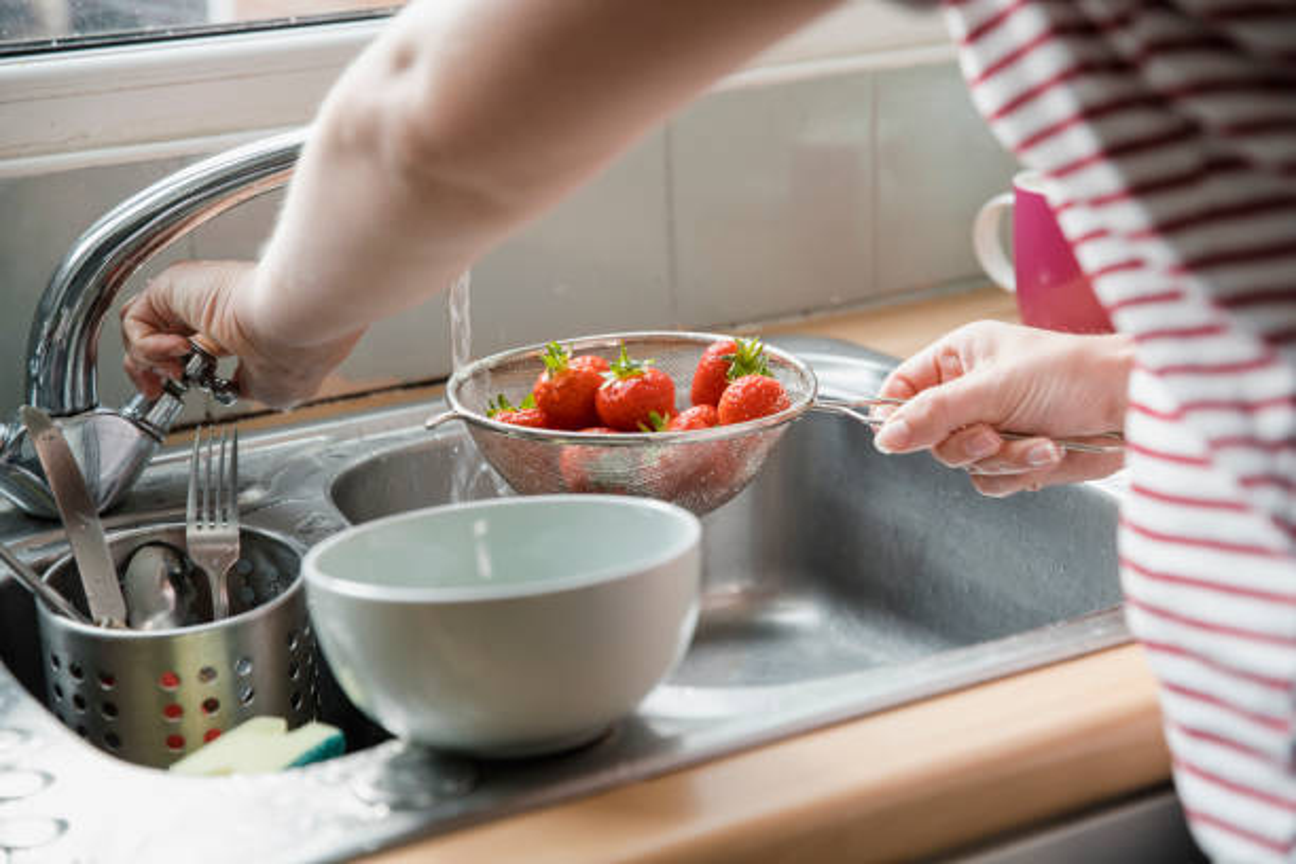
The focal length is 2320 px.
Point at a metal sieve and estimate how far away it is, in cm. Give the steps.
Position in the image: (642, 454)
Endpoints: (433, 422), (1119, 441)
Size in the image = sqrt((1119 - 433)**2 + (441 - 422)**2) = 686 px
Actual size ~ 34.1 cm
Depth = focal length * actual size / size in the image = 2320 * 34.1 / 686 = 115.3 cm
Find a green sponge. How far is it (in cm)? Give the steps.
Position in the image: (263, 748)
Endpoints: (172, 765), (342, 735)
Size in the image = sqrt((342 - 172)**2 + (765 - 735)**2) = 173 px
Actual size ~ 6.8 cm
Depth = focal length * actual size / size in the image = 2320 * 6.8 / 173 = 91.2 cm
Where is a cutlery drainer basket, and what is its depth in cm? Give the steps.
Position in the image: (185, 659)
Endpoints: (47, 693), (308, 625)
Size in the image = sqrt((308 - 47)**2 + (693 - 625)**2) = 270 px
Actual size ~ 11.7 cm
Depth = focal length * actual size / size in the image = 2320 * 11.7 / 270 = 100.5 cm
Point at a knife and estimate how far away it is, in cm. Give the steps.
Position in the image: (77, 519)
Endpoints: (28, 405), (117, 625)
Size in the image = sqrt((117 - 28)**2 + (625 - 405)**2) = 237 px
Actual size ~ 11.0 cm
Depth = focal length * actual size / size in the image = 2320 * 11.0 / 237 = 107.7 cm
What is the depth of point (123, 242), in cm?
110.8
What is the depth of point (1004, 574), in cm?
124.8
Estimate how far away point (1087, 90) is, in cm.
75.5
